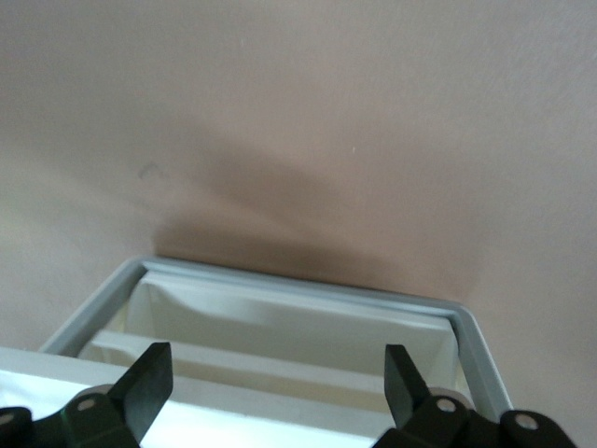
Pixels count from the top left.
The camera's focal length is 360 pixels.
Operator: Measure how far point (337, 101) and point (528, 192) are from each other. Use cm. No need to be exact. Format: JSON
Robot: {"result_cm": 14}
Operator: the depth at point (528, 192)? Use cm. No need to be exact. Format: JSON
Robot: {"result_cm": 24}
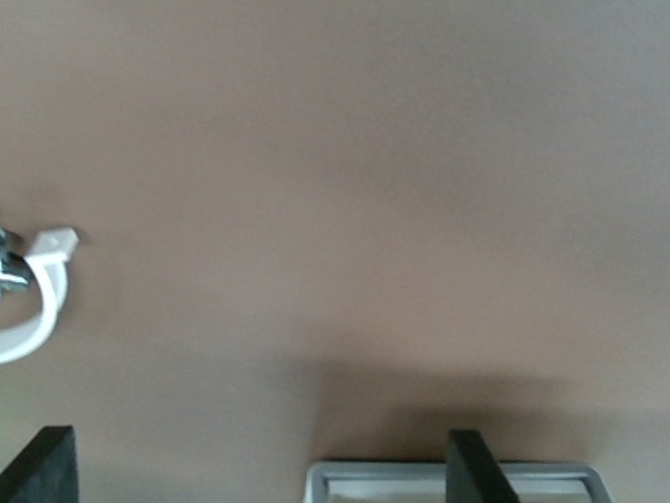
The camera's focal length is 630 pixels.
Operator: Measure how far point (523, 408) and point (539, 117) are from each other. Use cm. No need to be exact. Format: JSON
Robot: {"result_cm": 29}
Operator: the depth at point (284, 396)? Use cm. No need to be exact. Format: JSON
Robot: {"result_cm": 53}
